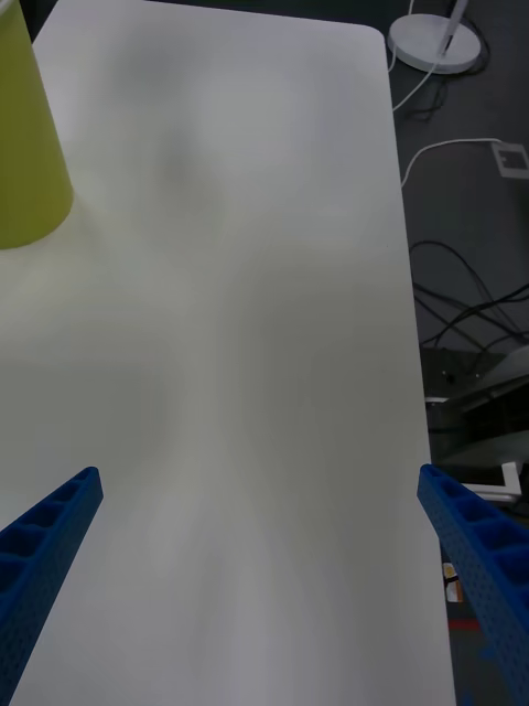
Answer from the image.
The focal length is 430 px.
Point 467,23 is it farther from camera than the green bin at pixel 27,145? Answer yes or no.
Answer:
Yes.
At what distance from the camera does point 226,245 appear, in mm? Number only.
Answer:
525
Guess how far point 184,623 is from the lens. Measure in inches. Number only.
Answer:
13.8
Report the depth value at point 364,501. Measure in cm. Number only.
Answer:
39.0
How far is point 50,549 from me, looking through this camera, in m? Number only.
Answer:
0.126
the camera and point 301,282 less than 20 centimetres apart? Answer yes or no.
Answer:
No.
